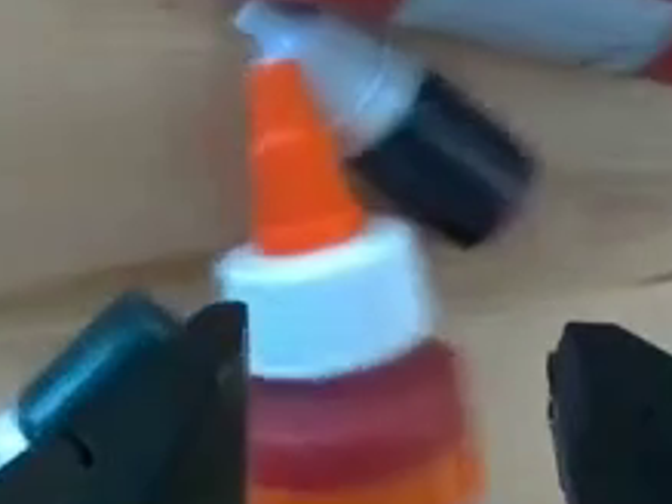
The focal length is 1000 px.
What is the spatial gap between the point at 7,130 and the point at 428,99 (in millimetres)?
67

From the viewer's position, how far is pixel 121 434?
0.074 metres

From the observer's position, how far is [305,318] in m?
0.134

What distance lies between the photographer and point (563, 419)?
0.105 meters

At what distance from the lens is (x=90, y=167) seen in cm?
16.4

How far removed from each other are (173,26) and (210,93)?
1.3 cm

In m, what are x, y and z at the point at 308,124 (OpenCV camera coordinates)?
(-0.004, -0.018, 0.141)

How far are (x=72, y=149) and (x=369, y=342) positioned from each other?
0.062 metres

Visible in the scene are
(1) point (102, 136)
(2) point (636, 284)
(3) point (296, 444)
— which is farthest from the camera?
(2) point (636, 284)

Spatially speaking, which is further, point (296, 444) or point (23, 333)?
point (23, 333)

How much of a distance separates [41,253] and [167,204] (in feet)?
0.073

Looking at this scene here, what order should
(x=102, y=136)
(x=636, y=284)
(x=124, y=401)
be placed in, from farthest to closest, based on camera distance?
1. (x=636, y=284)
2. (x=102, y=136)
3. (x=124, y=401)

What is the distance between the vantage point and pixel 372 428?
0.445 ft

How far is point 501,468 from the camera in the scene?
200 mm

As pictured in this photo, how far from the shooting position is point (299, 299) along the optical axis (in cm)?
13.4

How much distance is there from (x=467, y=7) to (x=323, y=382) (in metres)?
0.058

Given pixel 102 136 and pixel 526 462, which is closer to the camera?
pixel 102 136

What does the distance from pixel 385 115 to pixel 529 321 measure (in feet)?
0.203

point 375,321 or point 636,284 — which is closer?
point 375,321

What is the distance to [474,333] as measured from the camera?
0.191 metres

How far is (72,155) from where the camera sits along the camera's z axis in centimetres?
16.2

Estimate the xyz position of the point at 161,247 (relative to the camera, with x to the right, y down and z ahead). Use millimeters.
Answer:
(-30, -1, 171)

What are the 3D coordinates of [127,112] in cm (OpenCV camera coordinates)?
(-3.5, -2.3, 16.3)
